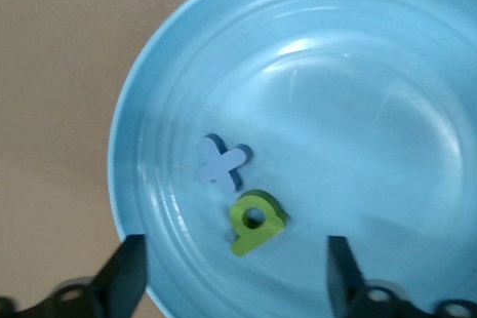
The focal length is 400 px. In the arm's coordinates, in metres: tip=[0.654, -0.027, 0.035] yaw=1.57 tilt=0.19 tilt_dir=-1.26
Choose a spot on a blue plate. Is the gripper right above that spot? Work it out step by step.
Blue plate: pixel (406, 113)
Where the gripper would land: (250, 235)
Offset right in the picture ≈ 0.071 m
Offset up in the picture ≈ 0.059 m
Picture right, in the arm's axes = (cos(yaw), sin(yaw)) = (cos(1.57), sin(1.57)) = (0.001, 1.000)
Picture up, in the arm's axes = (-sin(yaw), cos(yaw)) = (-1.000, 0.001)
Move = offset right × picture right + offset up × picture up = 0.071 × (0.001, 1.000) + 0.059 × (-1.000, 0.001) = (-0.059, 0.071) m
Goal = tip + move = (0.654, -0.027) + (-0.059, 0.071) = (0.595, 0.044) m
Distance to move = √((-0.059)² + 0.071²) = 0.092 m
Lined up (within 0.02 m)? 0.092 ≥ 0.02, so no
